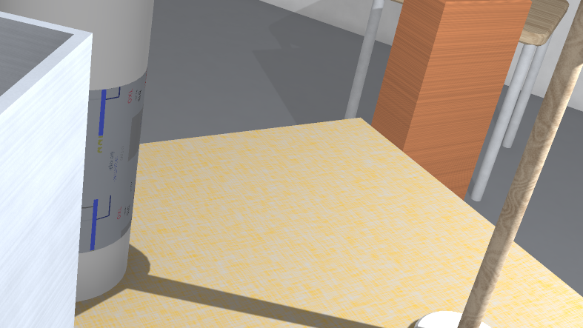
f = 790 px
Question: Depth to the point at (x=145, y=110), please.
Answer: about 212.5 centimeters

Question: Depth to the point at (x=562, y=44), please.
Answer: about 265.2 centimeters

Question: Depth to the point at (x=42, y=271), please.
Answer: about 36.2 centimeters

